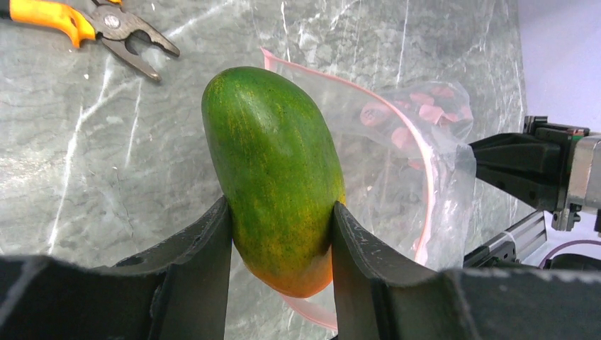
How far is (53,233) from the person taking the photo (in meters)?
0.173

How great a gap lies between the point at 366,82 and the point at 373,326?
1.013ft

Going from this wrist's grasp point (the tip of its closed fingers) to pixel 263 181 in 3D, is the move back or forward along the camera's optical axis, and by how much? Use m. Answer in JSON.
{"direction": "back", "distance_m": 0.032}

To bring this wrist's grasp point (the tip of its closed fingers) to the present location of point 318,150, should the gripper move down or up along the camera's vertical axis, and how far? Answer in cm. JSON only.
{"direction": "up", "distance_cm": 2.6}

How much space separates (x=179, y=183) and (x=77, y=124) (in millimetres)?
70

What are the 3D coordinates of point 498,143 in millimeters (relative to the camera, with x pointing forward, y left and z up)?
(298, -195, 28)

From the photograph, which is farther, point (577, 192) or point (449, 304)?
point (577, 192)

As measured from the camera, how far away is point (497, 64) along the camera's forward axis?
1.805 feet

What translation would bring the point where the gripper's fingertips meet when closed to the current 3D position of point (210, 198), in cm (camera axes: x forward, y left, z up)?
(7.9, 6.1, -0.3)

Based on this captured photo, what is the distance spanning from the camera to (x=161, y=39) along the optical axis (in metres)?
0.202

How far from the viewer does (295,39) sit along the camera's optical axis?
11.04 inches

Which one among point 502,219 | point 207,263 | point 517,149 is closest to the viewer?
point 207,263

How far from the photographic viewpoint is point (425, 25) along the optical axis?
0.411 m

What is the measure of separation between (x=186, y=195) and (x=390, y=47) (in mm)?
292

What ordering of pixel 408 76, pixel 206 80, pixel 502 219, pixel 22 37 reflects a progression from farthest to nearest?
pixel 502 219 > pixel 408 76 > pixel 206 80 > pixel 22 37

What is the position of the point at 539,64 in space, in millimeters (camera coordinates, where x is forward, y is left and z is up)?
(618, -490, 219)

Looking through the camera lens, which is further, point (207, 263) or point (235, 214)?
point (235, 214)

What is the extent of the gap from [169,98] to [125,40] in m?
0.043

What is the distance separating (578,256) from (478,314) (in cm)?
51.6

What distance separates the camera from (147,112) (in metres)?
0.205

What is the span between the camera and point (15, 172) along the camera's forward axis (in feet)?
0.541

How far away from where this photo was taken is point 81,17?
17.3 cm

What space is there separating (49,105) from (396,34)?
0.354m

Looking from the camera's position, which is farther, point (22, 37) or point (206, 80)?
point (206, 80)

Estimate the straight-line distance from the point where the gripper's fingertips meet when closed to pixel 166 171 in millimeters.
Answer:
107

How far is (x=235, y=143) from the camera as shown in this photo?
11.5 centimetres

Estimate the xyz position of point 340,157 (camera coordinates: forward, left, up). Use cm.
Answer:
(30.9, -4.1, 1.4)
